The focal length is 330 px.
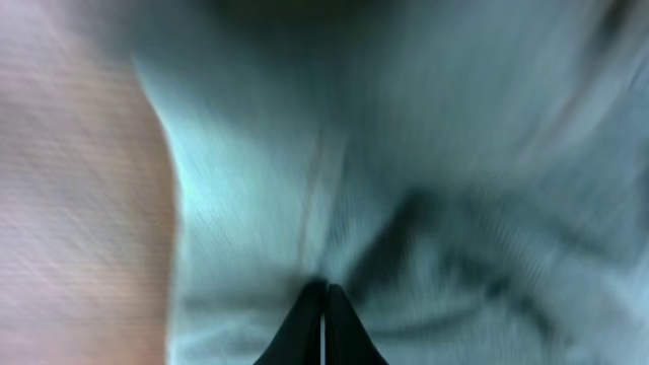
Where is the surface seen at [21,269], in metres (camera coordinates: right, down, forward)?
(-0.072, 0.020, 0.077)

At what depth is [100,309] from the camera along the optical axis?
0.087 metres

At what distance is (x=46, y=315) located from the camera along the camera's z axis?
8.3 centimetres

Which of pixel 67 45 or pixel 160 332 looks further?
pixel 160 332

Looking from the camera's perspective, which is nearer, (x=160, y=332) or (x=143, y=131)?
(x=143, y=131)

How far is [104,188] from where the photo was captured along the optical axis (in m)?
0.075

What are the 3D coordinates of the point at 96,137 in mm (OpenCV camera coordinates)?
(-50, -10, 71)

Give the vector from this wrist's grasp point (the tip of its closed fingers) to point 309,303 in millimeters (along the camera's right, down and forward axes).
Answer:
(-3, -5, -16)

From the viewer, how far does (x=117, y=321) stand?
0.294 feet

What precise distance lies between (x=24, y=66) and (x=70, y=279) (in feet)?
0.166

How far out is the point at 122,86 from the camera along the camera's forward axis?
6.8 cm

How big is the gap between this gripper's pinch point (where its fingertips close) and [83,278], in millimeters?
62

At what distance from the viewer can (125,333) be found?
92mm

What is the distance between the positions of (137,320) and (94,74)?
0.215ft

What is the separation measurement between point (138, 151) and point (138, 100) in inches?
0.46

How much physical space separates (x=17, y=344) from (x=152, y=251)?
0.043 metres

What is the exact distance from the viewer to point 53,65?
64mm

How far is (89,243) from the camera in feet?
0.260

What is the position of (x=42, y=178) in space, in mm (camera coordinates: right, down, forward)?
(-62, -1, 71)

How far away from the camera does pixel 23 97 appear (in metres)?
0.065

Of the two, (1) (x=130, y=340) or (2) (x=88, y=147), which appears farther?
(1) (x=130, y=340)

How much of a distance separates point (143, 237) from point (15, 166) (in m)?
0.029

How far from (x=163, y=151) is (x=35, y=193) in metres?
0.029
